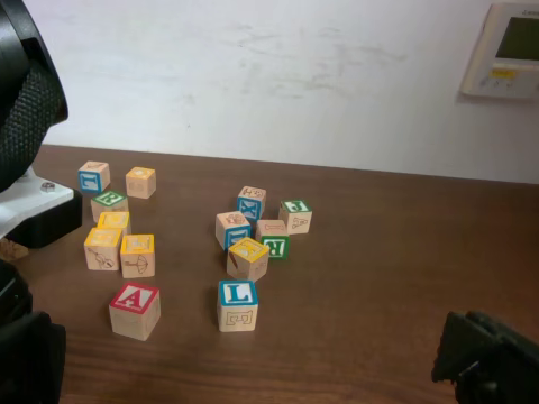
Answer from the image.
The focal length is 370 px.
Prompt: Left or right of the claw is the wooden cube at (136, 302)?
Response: Left, as far as I can tell.

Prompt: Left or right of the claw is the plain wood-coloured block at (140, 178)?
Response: Left, as far as I can tell.

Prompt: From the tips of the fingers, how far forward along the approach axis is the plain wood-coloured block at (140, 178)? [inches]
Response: About 14.8 inches along the axis.

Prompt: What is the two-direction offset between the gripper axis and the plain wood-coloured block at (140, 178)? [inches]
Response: Move 4.9 inches to the left and 4.0 inches down.

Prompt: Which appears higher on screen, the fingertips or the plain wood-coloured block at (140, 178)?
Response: The plain wood-coloured block at (140, 178) is higher in the shot.

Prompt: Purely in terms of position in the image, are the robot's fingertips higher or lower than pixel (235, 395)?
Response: In the image, the robot's fingertips appear higher than pixel (235, 395).

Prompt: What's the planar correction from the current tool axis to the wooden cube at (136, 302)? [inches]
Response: To center the wooden cube at (136, 302) on the tool axis, the gripper moves 3.0 inches to the left and 4.7 inches down.

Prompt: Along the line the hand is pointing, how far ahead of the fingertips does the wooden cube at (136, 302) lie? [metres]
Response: About 0.154 metres, forward only.

